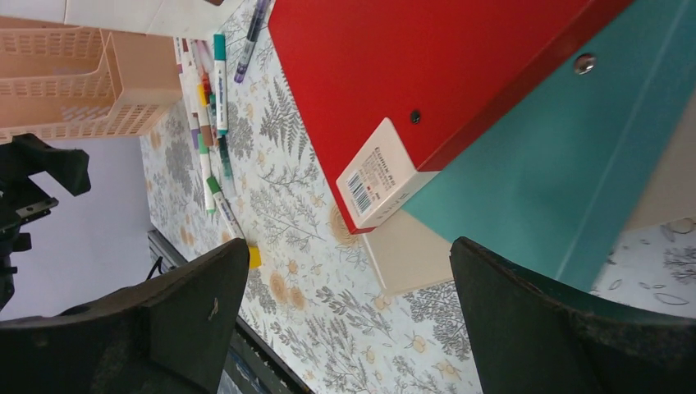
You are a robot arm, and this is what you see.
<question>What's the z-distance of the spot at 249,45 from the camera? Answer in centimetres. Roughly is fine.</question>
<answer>The depth is 38 cm.</answer>
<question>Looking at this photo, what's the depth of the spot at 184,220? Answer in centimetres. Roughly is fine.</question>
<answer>Depth: 69 cm.</answer>
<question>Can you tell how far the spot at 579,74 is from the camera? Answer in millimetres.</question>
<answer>Depth: 145 mm.</answer>
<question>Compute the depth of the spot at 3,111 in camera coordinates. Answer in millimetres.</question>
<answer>About 645 mm from the camera.</answer>
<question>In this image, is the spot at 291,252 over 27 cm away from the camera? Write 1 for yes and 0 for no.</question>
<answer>1</answer>
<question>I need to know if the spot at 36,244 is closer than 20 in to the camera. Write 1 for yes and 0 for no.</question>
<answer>0</answer>
